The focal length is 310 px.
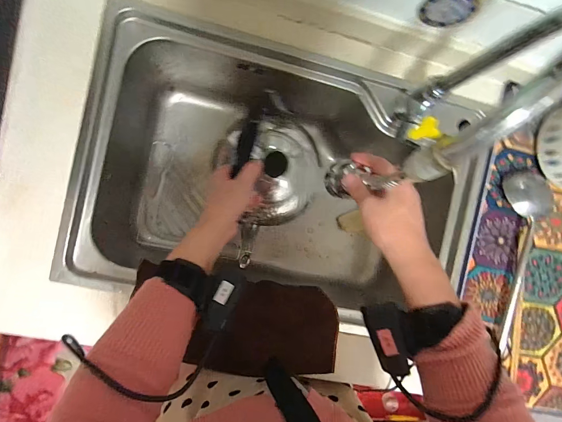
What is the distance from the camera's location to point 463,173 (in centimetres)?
58.2

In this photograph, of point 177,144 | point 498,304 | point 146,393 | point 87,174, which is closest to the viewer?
point 146,393

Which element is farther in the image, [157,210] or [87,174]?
[157,210]

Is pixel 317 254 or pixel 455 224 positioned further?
pixel 317 254

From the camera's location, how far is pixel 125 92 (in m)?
0.521

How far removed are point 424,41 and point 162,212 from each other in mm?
585

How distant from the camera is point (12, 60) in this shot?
45.0cm

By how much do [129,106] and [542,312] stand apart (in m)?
0.855

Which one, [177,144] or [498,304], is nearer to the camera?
[498,304]

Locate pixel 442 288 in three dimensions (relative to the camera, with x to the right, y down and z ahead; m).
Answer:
(0.153, 0.075, 0.303)

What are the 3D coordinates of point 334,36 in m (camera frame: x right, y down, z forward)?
(0.090, -0.297, 0.546)

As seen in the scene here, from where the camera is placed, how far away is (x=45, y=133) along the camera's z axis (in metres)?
0.499

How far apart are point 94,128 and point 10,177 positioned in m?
0.151

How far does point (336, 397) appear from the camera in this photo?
1.779ft

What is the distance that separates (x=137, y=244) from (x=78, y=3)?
41.4 centimetres

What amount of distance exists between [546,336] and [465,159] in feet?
1.228

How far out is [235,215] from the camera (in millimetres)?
410

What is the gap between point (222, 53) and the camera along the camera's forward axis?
1.765 feet

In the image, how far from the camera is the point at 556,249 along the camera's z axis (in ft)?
2.001

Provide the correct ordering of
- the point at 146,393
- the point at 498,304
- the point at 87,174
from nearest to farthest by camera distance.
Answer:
the point at 146,393 < the point at 87,174 < the point at 498,304

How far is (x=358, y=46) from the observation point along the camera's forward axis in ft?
1.801

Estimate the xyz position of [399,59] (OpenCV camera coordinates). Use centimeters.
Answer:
(20.1, -25.8, 55.0)

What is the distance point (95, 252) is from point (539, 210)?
75.6cm
